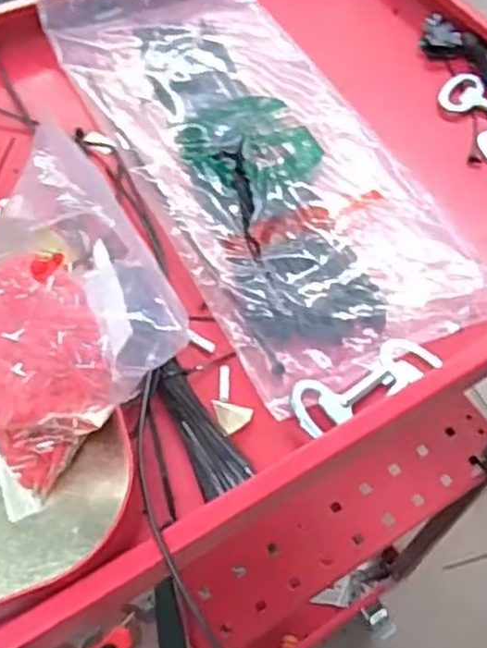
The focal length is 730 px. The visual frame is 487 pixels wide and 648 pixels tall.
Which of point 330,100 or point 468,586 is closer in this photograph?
point 330,100

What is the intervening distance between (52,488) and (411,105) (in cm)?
37.3

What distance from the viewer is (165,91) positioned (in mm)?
527

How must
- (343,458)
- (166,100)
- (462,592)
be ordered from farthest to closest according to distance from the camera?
(462,592), (343,458), (166,100)

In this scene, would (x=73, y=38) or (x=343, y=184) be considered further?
(x=73, y=38)

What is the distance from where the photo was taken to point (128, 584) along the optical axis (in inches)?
12.73

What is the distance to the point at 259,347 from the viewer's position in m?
0.408

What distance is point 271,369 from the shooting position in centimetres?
40.2

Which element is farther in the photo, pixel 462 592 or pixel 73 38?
pixel 462 592

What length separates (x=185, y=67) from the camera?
541 mm

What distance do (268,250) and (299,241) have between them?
0.84 inches

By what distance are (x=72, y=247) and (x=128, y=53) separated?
8.69 inches

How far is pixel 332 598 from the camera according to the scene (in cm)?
114.9

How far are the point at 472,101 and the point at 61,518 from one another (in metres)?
0.400

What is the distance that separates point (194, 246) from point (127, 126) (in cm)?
12.3

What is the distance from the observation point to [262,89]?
20.90 inches

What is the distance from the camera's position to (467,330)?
42.1 cm

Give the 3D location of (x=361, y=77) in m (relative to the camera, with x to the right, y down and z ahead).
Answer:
(0.092, -0.192, 0.565)

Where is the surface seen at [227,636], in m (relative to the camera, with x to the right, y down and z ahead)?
(-0.014, 0.279, 0.659)

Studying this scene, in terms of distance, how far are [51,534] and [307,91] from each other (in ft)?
1.159

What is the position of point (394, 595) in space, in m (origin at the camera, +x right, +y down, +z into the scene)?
(0.259, 0.466, 1.249)

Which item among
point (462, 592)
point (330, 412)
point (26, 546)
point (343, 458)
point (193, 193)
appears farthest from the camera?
point (462, 592)

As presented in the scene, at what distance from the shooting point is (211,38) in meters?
0.561
